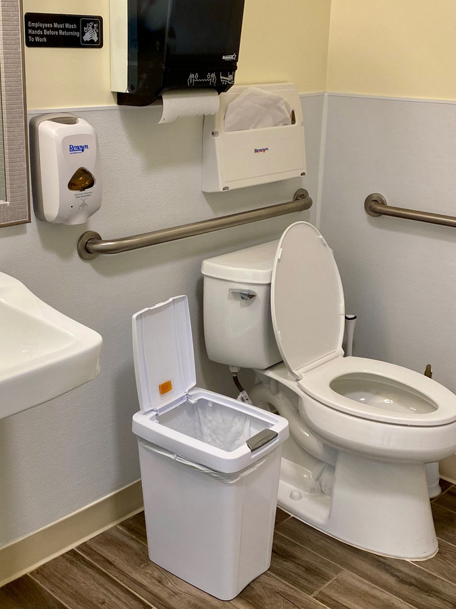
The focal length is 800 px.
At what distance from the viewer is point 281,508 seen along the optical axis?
239cm

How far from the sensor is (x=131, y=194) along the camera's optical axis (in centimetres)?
206

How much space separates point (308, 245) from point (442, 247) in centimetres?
42

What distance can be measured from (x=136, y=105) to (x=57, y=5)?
0.97ft

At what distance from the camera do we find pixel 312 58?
8.28 ft

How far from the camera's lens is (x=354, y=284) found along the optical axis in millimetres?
2695

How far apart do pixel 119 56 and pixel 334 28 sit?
0.95 metres

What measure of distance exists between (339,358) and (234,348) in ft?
1.10

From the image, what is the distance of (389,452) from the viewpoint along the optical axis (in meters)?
2.04

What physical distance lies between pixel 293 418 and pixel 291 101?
95 centimetres

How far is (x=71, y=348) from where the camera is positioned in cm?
151

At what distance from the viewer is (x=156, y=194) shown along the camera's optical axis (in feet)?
6.98

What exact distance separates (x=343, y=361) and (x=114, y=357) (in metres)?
0.68

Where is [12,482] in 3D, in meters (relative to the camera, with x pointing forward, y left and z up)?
(1.98, 0.54, -0.44)

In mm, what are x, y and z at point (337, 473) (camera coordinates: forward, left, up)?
(2210, -296, -460)

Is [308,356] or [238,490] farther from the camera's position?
[308,356]

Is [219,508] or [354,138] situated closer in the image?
[219,508]

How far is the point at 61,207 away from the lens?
70.5 inches

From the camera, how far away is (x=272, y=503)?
206 cm

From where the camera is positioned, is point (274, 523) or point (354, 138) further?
point (354, 138)

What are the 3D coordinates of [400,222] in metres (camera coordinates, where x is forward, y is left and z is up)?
(2.52, -0.54, 0.26)
